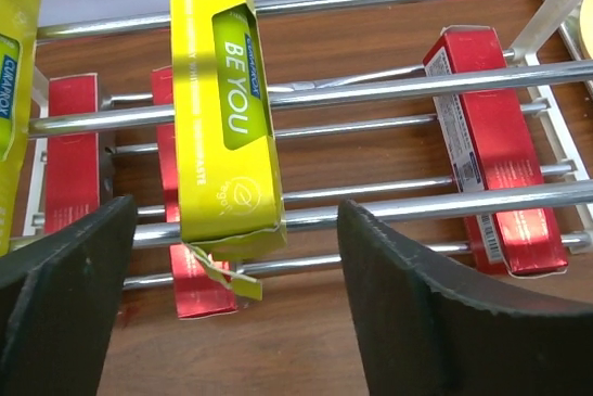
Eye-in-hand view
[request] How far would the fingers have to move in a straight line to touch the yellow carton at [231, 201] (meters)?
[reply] approx 0.007m
